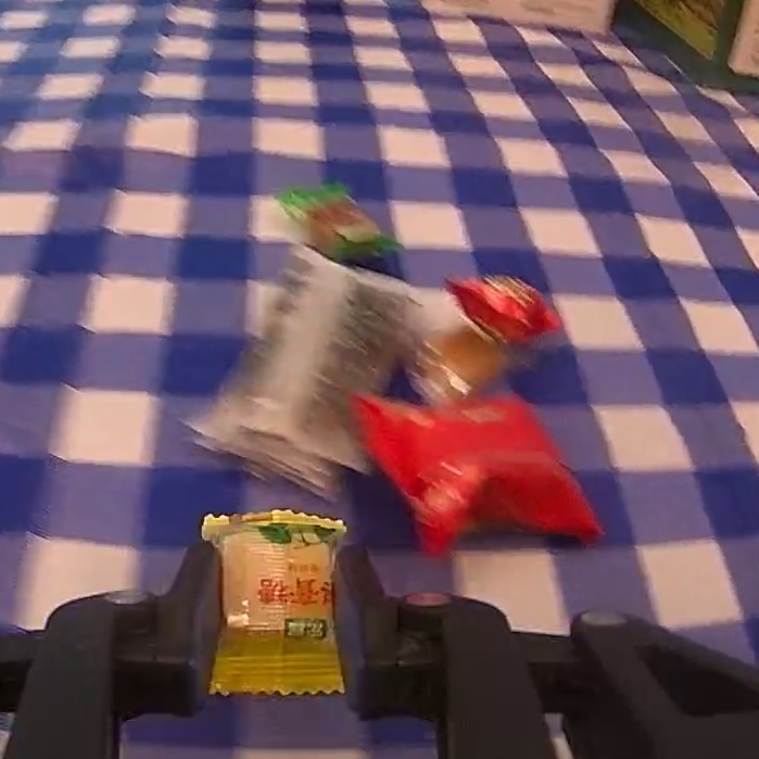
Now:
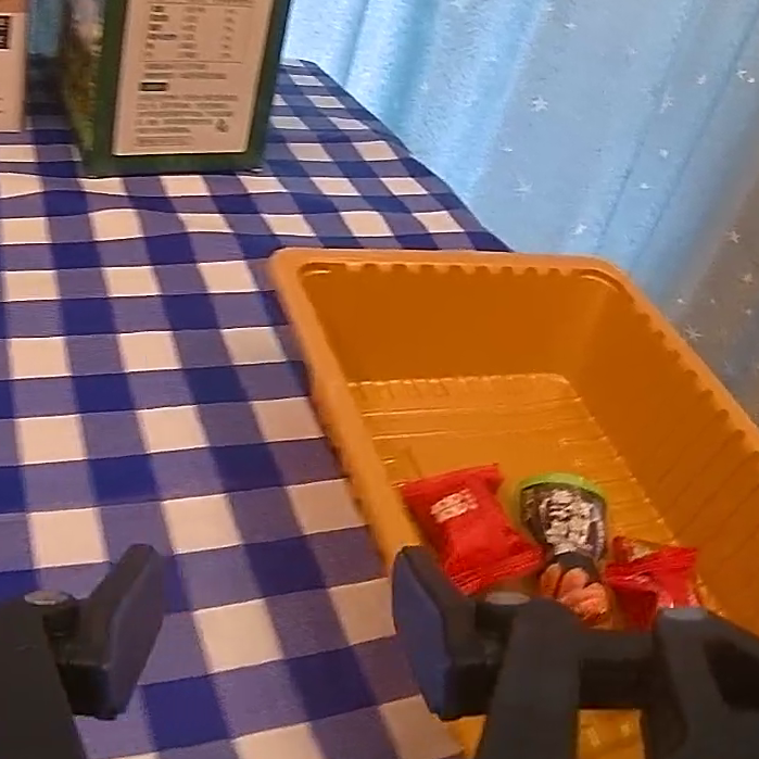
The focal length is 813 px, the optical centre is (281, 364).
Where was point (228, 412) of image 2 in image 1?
out of view
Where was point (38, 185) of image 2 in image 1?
[667, 85]
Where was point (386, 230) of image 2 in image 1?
out of view
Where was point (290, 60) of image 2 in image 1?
out of view
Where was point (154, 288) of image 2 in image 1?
out of view
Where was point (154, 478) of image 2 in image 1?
out of view
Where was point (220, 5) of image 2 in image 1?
out of view
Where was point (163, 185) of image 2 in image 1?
out of view
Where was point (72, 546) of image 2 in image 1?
out of view
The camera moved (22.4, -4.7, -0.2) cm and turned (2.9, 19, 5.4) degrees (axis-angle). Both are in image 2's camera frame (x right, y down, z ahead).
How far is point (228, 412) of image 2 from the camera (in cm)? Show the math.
Same point in image 1: out of view, so can't triangulate
Depth ~ 38.8 cm
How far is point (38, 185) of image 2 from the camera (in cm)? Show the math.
Same point in image 1: (667, 85)
Lens distortion: too large to triangulate
Depth ~ 50.5 cm
